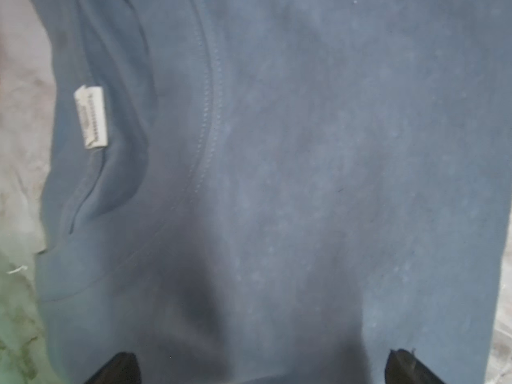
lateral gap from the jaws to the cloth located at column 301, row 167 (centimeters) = right: 1.5
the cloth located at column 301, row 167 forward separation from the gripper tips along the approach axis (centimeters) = 4.4
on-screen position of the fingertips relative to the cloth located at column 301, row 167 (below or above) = below
